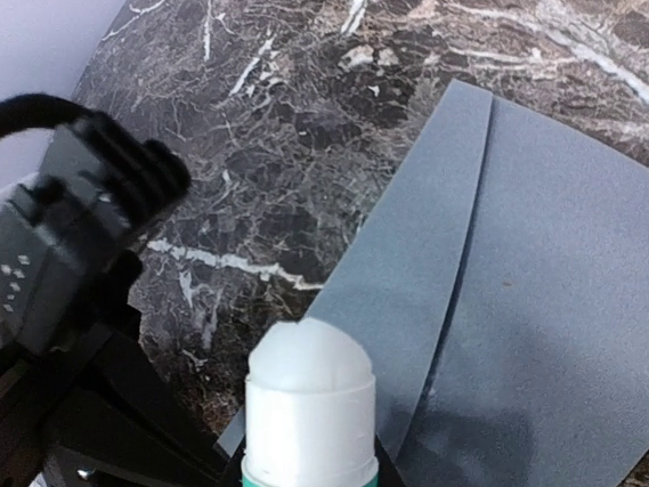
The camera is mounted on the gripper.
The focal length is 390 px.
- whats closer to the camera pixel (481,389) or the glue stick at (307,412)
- the glue stick at (307,412)
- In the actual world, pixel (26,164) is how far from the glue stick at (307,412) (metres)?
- 0.614 metres
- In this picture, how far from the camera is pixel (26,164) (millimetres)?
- 456 millimetres
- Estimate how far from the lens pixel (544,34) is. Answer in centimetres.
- 10.9 centimetres
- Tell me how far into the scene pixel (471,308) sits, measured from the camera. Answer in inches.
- 4.0 inches
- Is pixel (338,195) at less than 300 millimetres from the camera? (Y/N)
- Y
